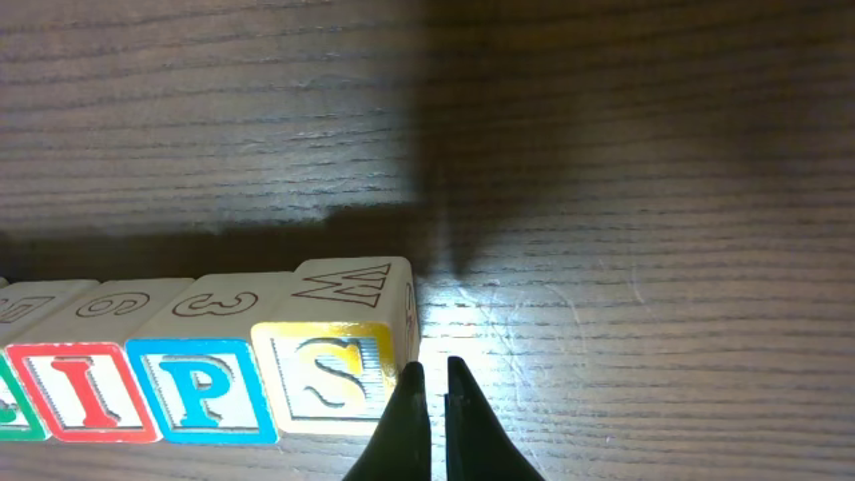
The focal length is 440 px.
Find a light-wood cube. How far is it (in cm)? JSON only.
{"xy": [67, 354], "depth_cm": 9.6}
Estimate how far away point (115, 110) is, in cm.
10.4
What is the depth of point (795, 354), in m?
0.11
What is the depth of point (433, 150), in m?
0.10
